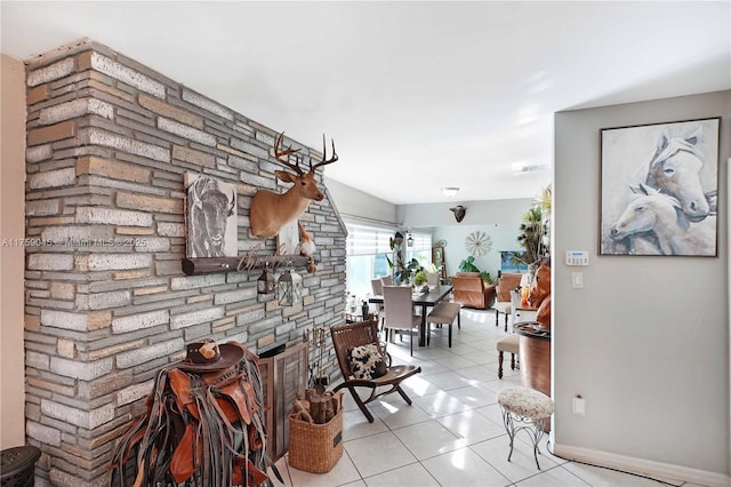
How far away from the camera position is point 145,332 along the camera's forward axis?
1725 mm

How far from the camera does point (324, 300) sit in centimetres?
346

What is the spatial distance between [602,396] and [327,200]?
9.15 feet

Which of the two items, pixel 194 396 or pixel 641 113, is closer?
pixel 194 396

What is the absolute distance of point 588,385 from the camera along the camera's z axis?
2.38 metres

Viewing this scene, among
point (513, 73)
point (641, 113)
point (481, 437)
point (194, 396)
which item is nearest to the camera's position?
point (194, 396)

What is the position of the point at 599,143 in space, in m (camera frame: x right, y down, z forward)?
(1.60, -0.68, 2.35)

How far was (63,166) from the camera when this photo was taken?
158 centimetres

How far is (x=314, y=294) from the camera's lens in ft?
10.8

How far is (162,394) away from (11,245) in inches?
42.1

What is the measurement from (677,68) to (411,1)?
1573 mm

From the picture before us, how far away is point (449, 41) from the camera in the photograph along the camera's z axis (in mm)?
1565

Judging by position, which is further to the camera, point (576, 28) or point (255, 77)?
point (255, 77)

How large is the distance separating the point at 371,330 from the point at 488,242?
308 inches

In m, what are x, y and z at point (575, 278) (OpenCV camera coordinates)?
(1.48, 0.25, 2.42)

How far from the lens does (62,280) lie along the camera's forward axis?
1.55 meters

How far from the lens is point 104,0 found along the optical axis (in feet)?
4.20

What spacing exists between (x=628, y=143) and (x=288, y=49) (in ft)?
7.31

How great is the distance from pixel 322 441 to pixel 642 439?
2.10m

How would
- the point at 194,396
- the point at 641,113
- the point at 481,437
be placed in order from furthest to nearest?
the point at 481,437, the point at 641,113, the point at 194,396

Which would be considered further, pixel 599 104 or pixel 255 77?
pixel 599 104

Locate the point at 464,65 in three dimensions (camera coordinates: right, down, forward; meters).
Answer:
(0.51, -0.92, 1.78)

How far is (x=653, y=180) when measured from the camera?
7.30 ft
